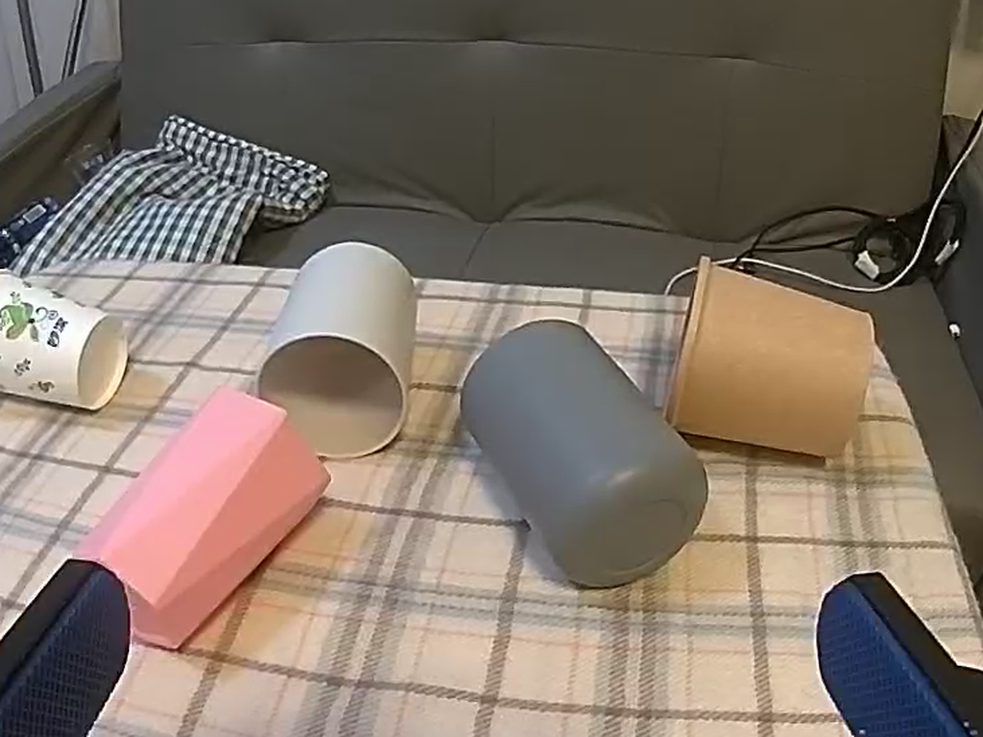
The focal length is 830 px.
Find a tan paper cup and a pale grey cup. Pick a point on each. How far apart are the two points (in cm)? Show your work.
Tan paper cup: pixel (771, 358), depth ≈ 35.0 cm
Pale grey cup: pixel (340, 347), depth ≈ 37.9 cm
Gap in the image plane ≈ 19.3 cm
Depth gap = 37.9 - 35.0 = 2.9 cm
Total distance = √(gap in the image plane² + depth gap²) = √(19.3² + 2.9²) = 19.5 cm
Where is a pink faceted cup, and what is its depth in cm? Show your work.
Pixel: (206, 515)
Edges: (148, 465), (257, 570)
Size in pixels = √((257 - 148)² + (570 - 465)²) = 151 px
Real size ≈ 5.8 cm
Distance = focal length × real size / size in pixels = 830 × 5.8 / 151 = 31.9 cm
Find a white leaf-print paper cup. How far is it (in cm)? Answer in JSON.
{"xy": [42, 340], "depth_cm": 39.1}
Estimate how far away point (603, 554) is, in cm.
30.2
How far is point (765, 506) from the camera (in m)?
0.36
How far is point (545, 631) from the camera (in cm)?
30.6
